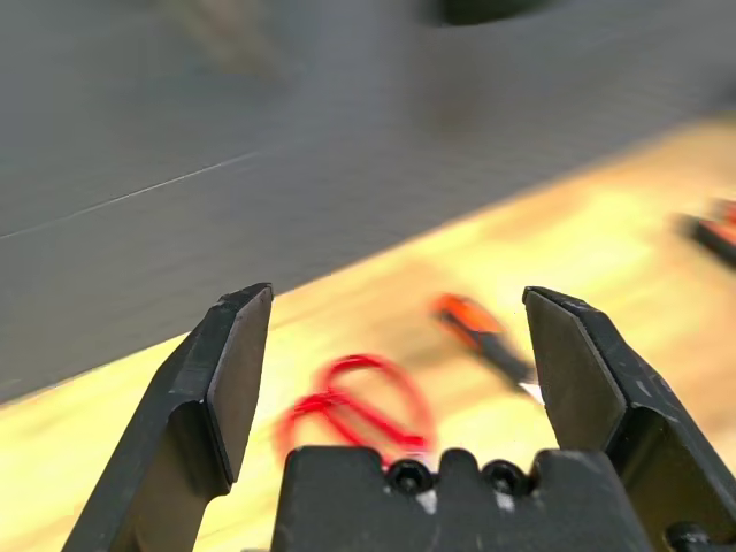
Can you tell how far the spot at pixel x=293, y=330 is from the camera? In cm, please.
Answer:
33.5
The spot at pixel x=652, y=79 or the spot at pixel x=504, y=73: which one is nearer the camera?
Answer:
spot at pixel x=504, y=73
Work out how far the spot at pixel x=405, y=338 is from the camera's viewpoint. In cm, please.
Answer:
31.7
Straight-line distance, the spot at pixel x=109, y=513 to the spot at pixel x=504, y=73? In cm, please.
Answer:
32.5
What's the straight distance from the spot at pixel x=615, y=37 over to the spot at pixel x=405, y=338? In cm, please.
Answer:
26.5
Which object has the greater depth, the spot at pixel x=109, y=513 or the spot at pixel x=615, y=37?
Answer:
spot at pixel x=615, y=37
